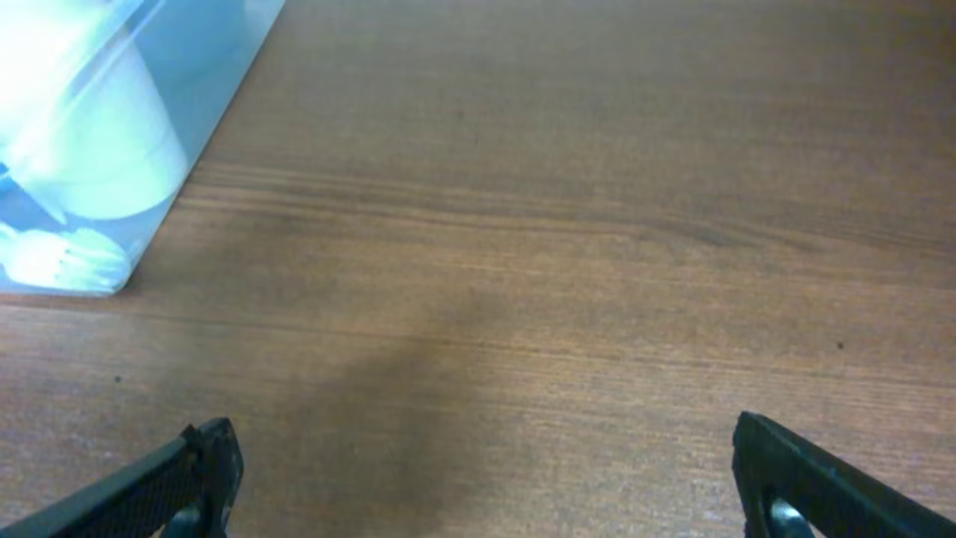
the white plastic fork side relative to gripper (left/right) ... left
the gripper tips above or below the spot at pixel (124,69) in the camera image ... below
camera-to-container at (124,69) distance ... 215 millimeters
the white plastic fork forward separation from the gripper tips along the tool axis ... 123 millimeters
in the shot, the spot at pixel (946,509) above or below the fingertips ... below
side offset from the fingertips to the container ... left: 157 millimeters
